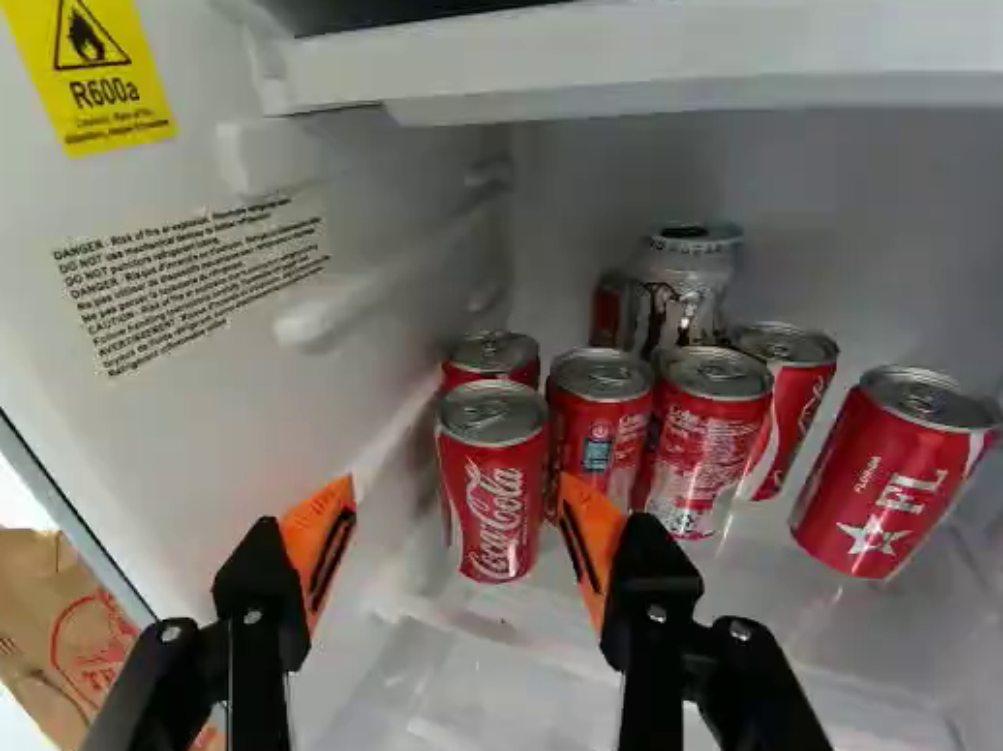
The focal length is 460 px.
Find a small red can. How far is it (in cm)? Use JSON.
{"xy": [802, 357], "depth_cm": 24.9}
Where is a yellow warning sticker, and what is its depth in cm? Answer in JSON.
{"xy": [74, 22], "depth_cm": 9.2}
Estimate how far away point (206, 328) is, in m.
0.135
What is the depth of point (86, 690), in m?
0.497
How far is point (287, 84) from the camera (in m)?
0.135
